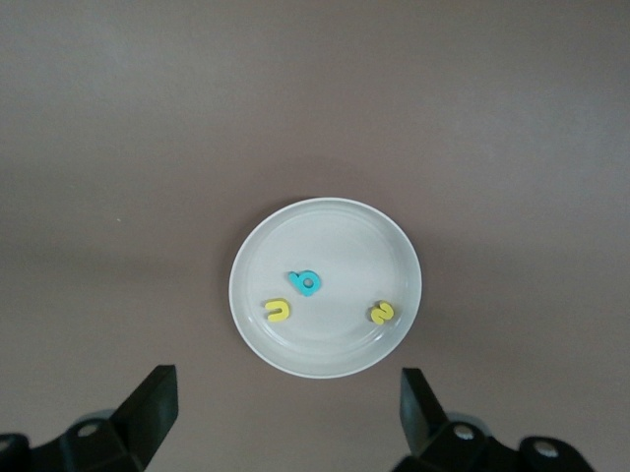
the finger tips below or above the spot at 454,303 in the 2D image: below
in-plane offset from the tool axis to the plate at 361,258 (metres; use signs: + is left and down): (-0.060, -0.010)
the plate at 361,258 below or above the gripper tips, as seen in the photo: above
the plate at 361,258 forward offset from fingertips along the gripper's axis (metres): 0.242
